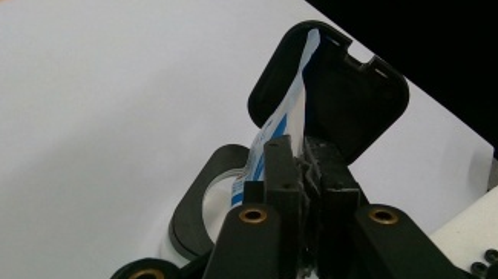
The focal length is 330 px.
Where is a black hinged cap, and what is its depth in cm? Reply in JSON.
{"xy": [357, 92], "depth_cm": 17.2}
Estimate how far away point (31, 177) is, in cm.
23.0
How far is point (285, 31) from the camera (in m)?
0.417
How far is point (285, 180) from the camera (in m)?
0.087
